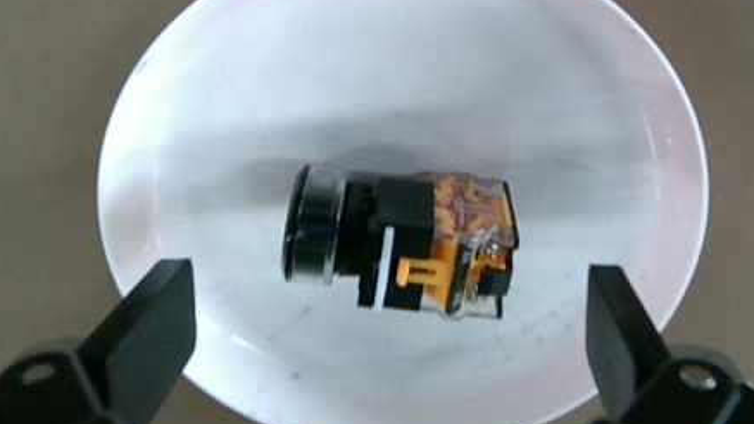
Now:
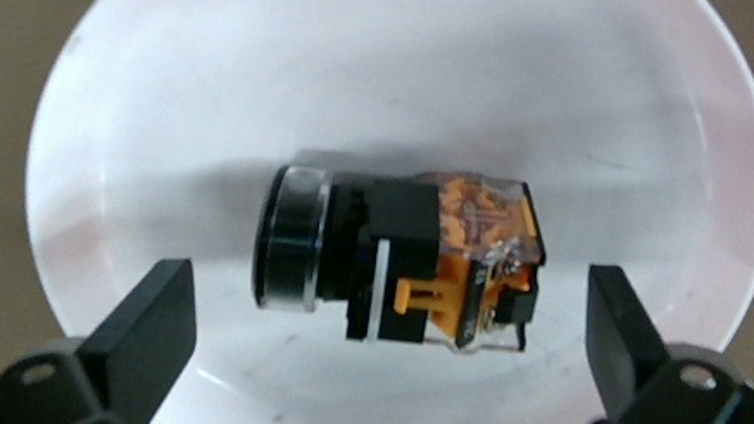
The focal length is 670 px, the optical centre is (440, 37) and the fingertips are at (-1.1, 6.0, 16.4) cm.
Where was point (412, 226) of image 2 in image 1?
[412, 217]
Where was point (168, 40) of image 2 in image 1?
[213, 61]
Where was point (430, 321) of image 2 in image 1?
[425, 293]
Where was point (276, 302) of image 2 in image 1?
[301, 276]
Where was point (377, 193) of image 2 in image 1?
[383, 189]
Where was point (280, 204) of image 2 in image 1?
[305, 197]
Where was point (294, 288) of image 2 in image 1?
[316, 265]
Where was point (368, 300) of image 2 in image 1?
[375, 275]
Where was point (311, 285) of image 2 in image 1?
[329, 263]
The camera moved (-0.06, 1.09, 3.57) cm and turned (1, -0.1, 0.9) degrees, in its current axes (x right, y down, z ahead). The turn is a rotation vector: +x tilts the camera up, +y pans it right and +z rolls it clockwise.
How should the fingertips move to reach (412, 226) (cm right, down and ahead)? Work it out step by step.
Match in image 1: (412, 217)
Lens distortion: small
Corrected for the turn = (412, 217) rotated by (-1, 0.1, -0.9) degrees = (416, 230)
Parallax in x = 416 − 412 = 4 px, too small to triangulate
Estimated depth ≈ 15.5 cm
Right of the camera = (x − centre x) × depth / focal length = (412 − 440) × 15.5 / 670 = -0.6 cm
Down from the camera = (y − centre y) × depth / focal length = (226 − 37) × 15.5 / 670 = 4.4 cm
Offset = (right, down, depth) − fingertips = (-0.6, 4.4, 15.5) − (-1.1, 6.0, 16.4) = (0.5, -1.6, -0.9) cm
Between the fingers? maybe
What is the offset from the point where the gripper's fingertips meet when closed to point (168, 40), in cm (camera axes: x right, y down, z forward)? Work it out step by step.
Match in image 1: (213, 61)
Lens distortion: small
Corrected for the turn = (213, 61) rotated by (-1, 0.1, -0.9) degrees = (215, 76)
Parallax in x = 215 − 168 = 47 px
Pixels from centre = 215 − 440 = -225 px
Depth = (focal length × move right − pixels from centre × move ahead) / parallax = (670 × (-0.06) − (-225) × 3.57) / 47 = (-40.2 − (-803.25)) / 47 = 763.05 / 47 = 16.2 cm
Right of the camera = (x − centre x) × depth / focal length = (168 − 440) × 16.2 / 670 = -6.6 cm
Down from the camera = (y − centre y) × depth / focal length = (40 − 37) × 16.2 / 670 = 0.1 cm
Offset = (right, down, depth) − fingertips = (-6.6, 0.1, 16.2) − (-1.1, 6.0, 16.4) = (-5.5, -5.9, -0.2) cm
Between the fingers? no
